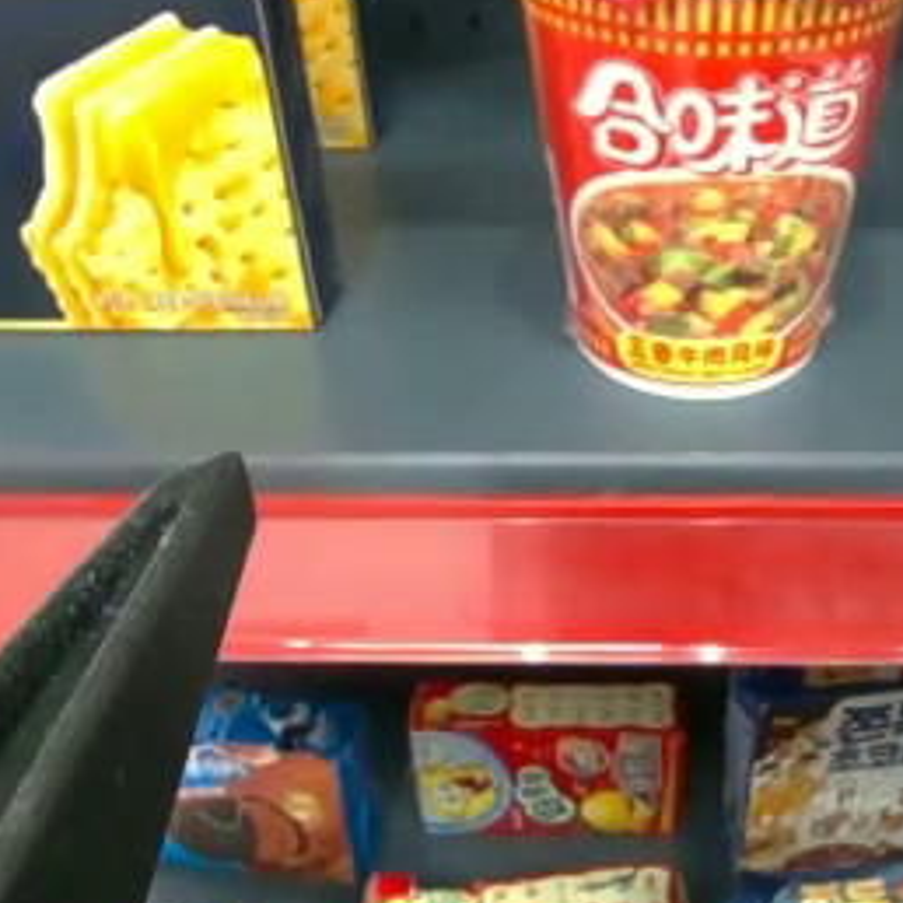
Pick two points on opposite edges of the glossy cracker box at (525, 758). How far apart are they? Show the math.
Actual size ~ 14.9 cm
Opposite edges: (414, 756), (683, 761)
Size in pixels = sqrt((683 - 414)**2 + (761 - 756)**2) = 269 px
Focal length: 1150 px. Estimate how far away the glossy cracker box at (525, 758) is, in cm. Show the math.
Distance = focal length * actual size / size in pixels = 1150 * 14.9 / 269 = 63.7 cm
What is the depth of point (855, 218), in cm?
36.3
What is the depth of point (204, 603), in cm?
11.4
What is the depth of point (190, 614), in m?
0.110
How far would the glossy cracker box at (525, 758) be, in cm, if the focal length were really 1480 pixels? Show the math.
Distance = focal length * actual size / size in pixels = 1480 * 14.9 / 269 = 82.0 cm
